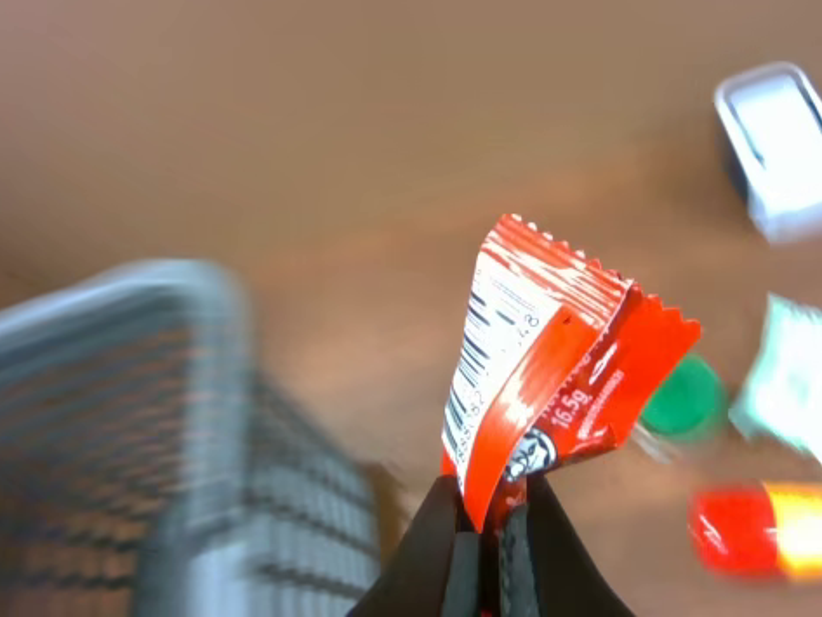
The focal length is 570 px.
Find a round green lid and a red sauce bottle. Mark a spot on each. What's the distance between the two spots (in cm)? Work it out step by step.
Round green lid: pixel (683, 411), depth: about 40.4 cm
Red sauce bottle: pixel (775, 530), depth: about 37.4 cm
Difference across the image: about 9.1 cm
Depth difference = 40.4 - 37.4 = 3.0 cm
Straight-line distance = sqrt(difference across the image^2 + depth difference^2) = sqrt(9.1^2 + 3.0^2) = 9.6 cm
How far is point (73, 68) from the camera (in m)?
0.475
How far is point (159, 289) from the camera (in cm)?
33.3
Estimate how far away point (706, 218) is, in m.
0.580
